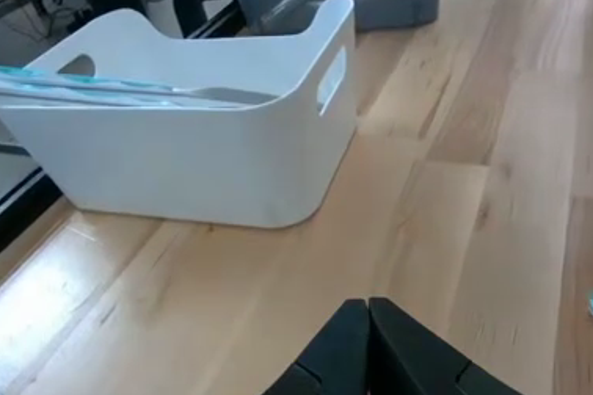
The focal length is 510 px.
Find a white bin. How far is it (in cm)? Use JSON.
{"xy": [207, 165], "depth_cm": 26.1}
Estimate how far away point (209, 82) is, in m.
0.37
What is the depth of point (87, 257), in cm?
29.8
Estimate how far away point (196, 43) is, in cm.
36.6
